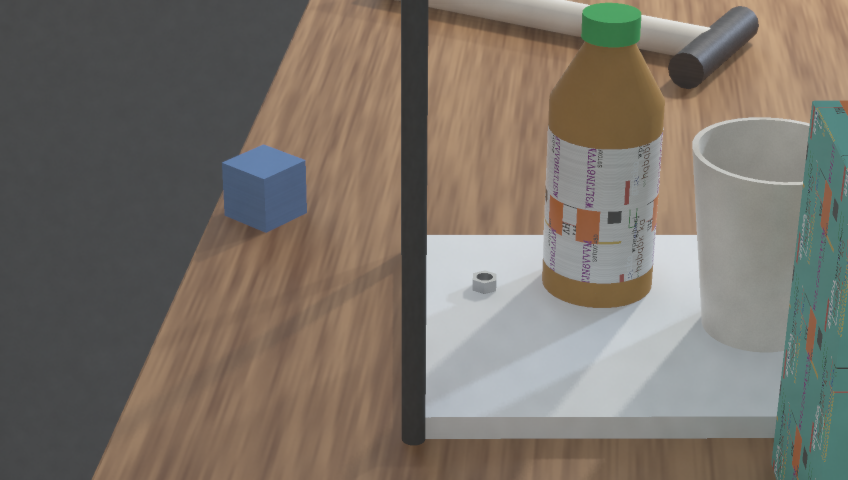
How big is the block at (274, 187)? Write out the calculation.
Physical size ≈ 4.9 cm
Edges: (223, 189), (305, 187)
Size in the image = sqrt((305 - 223)^2 + (189 - 187)^2) = 82 px
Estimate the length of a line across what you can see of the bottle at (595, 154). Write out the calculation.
Physical size ≈ 5.8 cm
Edges: (547, 152), (660, 158)
Size in the image = sqrt((660 - 547)^2 + (158 - 152)^2) = 113 px
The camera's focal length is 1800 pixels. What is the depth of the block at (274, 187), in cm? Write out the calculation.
Distance from the camera = focal length * physical size / size in the image = 1800 * 4.9 / 82 = 107.6 cm
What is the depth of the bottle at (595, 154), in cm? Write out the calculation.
Distance from the camera = focal length * physical size / size in the image = 1800 * 5.8 / 113 = 92.4 cm
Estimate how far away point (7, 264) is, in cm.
248.1
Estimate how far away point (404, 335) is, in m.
0.836
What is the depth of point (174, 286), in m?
2.428
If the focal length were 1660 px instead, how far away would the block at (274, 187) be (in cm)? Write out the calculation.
Distance from the camera = focal length * physical size / size in the image = 1660 * 4.9 / 82 = 99.2 cm
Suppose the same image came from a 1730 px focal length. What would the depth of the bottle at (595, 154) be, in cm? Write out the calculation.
Distance from the camera = focal length * physical size / size in the image = 1730 * 5.8 / 113 = 88.8 cm
